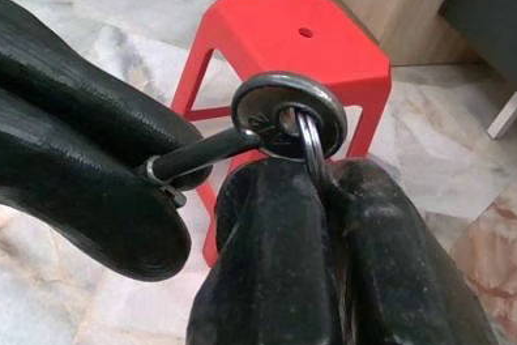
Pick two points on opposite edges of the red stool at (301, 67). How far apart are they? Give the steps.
Actual span ≈ 35.4 cm
Endpoints: (193, 43), (389, 88)
Apparent span = √((389 - 193)² + (88 - 43)²) = 201 px
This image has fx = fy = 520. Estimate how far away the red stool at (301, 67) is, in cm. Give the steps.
Depth = focal length × actual span / apparent span = 520 × 35.4 / 201 = 91.6 cm
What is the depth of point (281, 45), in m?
0.839
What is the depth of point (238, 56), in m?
0.830
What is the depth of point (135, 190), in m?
0.094
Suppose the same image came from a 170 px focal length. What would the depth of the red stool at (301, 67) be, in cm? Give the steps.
Depth = focal length × actual span / apparent span = 170 × 35.4 / 201 = 29.9 cm
